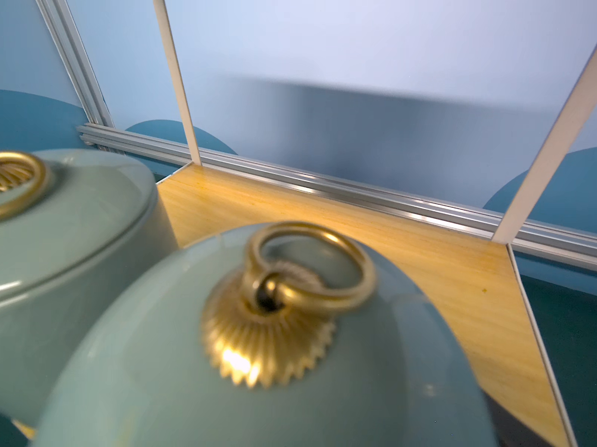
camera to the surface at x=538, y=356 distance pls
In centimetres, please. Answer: roughly 13.8 centimetres
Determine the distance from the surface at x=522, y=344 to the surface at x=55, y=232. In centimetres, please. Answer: roughly 21.4 centimetres
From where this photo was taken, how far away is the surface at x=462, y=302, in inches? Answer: roughly 6.4 inches
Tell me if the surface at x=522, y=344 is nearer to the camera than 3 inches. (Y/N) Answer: N
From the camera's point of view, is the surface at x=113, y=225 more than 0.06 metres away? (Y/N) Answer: Y
